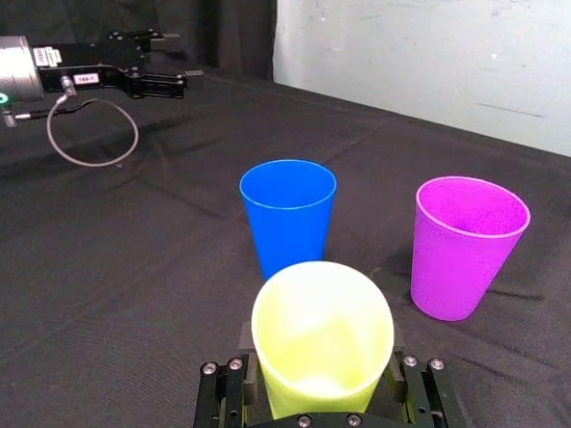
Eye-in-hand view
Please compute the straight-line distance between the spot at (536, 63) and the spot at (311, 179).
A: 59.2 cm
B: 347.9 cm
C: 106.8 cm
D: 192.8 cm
A
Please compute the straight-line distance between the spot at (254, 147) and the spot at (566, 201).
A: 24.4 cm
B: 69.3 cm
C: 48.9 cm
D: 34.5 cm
D
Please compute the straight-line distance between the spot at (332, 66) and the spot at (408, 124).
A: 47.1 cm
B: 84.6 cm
A
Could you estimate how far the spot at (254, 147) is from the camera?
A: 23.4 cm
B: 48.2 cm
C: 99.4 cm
B
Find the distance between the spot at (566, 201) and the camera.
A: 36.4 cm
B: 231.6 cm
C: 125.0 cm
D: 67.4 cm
A
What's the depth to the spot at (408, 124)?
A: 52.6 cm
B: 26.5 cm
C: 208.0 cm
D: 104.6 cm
A
